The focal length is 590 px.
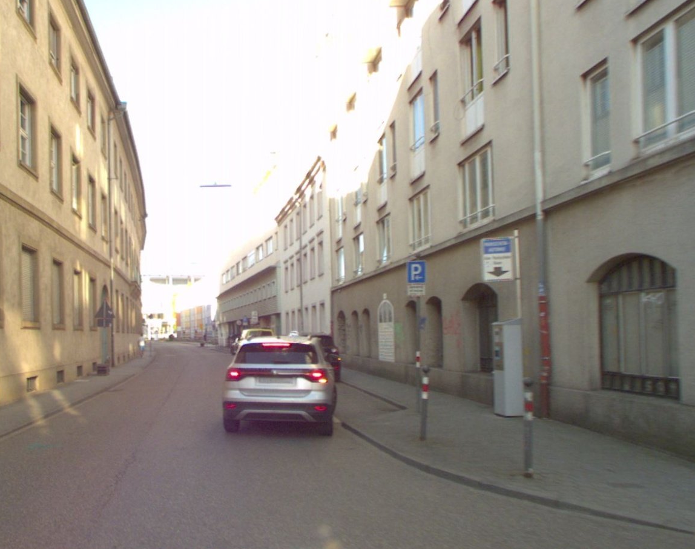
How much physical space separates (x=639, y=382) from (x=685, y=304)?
1.53 meters

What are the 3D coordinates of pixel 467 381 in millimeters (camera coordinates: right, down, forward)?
(2421, 2347, 13854)

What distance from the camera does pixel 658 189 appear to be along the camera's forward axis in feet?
28.3

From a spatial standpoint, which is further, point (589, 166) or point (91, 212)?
point (91, 212)

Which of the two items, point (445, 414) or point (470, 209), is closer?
point (445, 414)

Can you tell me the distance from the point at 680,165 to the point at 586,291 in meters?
2.31

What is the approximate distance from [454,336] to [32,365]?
10.8 meters

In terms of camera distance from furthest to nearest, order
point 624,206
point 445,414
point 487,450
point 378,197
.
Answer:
1. point 378,197
2. point 445,414
3. point 624,206
4. point 487,450

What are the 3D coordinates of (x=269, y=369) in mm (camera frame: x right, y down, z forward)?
(-1209, 1397, 8711)

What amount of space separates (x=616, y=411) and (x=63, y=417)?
8885 millimetres

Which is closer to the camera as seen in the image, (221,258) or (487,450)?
(487,450)

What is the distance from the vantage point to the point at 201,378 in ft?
62.1

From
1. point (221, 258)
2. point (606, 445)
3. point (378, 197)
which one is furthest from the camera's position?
point (221, 258)

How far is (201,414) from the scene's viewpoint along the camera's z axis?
10.4 metres

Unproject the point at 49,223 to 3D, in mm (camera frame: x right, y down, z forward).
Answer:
(-9000, -1613, 16360)

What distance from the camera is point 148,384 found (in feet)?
55.9

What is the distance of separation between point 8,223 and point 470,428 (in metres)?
11.2

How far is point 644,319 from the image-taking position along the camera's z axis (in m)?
9.12

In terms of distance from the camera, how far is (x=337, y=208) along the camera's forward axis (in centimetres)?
2761

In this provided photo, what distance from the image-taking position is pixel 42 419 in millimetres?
9803

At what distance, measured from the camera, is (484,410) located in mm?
11569

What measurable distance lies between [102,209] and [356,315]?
40.7 ft

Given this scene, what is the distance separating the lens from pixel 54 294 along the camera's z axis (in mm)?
17268
